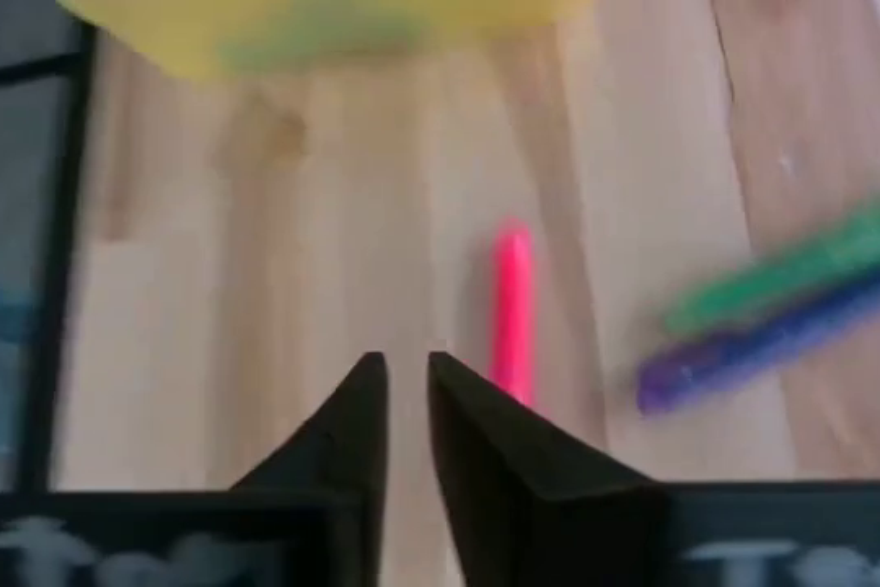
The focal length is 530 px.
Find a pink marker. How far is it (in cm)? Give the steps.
Location: (515, 260)
Edges: (494, 315), (534, 316)
Apparent size = √((534 - 494)² + (316 - 315)²) = 40 px
Actual size ≈ 1.2 cm
Distance from the camera = focal length × actual size / apparent size = 530 × 1.2 / 40 = 15.9 cm
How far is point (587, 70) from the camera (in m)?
0.17
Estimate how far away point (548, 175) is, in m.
0.17
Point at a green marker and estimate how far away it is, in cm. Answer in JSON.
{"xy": [848, 250], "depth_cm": 13.9}
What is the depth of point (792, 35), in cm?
15.9
